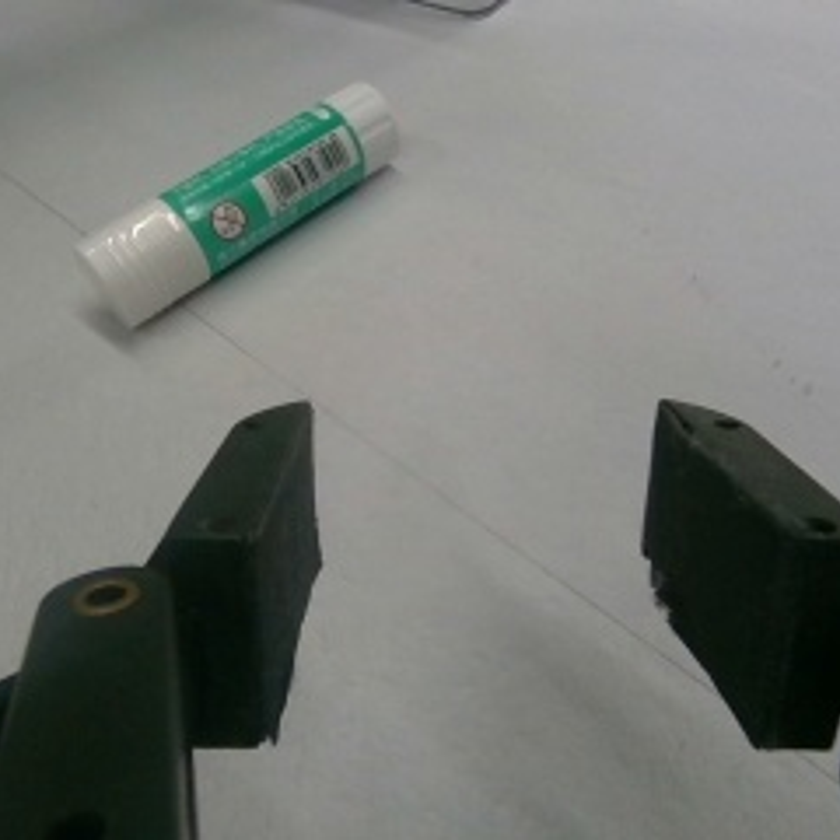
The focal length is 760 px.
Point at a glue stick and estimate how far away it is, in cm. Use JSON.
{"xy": [183, 236], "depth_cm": 19.5}
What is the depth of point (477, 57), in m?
0.269
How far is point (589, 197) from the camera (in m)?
0.214
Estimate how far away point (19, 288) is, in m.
0.224
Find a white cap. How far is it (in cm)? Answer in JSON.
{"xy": [141, 257], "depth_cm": 19.2}
